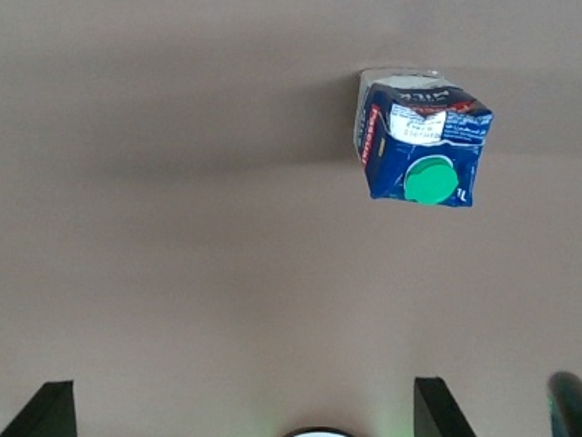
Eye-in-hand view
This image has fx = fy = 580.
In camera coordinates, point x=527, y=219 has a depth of 0.588 meters.
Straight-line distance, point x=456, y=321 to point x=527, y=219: 0.140 meters.
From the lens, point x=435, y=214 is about 0.594 meters away.
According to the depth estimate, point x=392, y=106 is 0.348 meters from the camera.
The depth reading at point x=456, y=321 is 0.647 meters.
